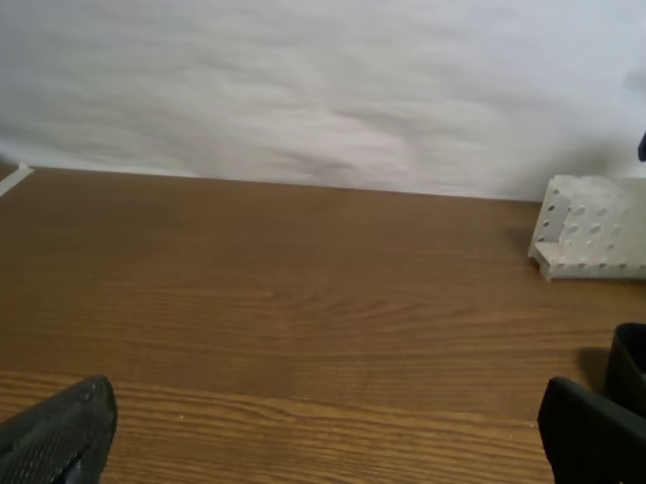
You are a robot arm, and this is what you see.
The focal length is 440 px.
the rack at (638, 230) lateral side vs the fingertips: right
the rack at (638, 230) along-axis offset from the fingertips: 33.1 centimetres
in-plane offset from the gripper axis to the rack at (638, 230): right 28.6 centimetres and down 10.3 centimetres
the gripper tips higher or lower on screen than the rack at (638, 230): lower
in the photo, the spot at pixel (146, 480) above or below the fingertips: below
